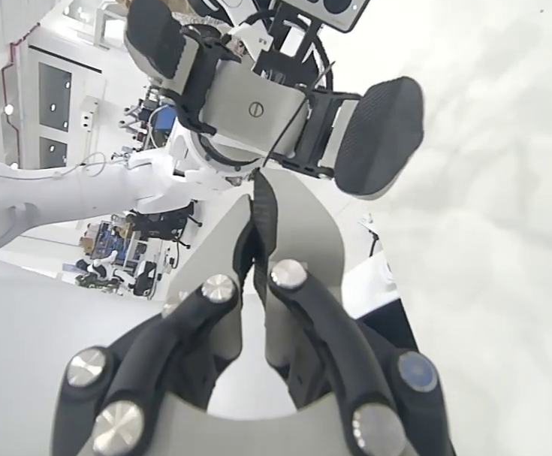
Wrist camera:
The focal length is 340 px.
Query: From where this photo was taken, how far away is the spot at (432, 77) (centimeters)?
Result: approx. 30.3 centimeters
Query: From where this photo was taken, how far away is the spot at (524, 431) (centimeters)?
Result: approx. 19.0 centimeters
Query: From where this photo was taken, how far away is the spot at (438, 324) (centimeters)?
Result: approx. 25.1 centimeters
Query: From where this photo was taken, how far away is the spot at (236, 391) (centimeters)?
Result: approx. 40.7 centimeters
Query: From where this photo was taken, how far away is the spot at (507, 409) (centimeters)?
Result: approx. 20.0 centimeters
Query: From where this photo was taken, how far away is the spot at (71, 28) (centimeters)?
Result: approx. 424.4 centimeters
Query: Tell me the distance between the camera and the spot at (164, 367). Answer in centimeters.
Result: approx. 6.9 centimeters
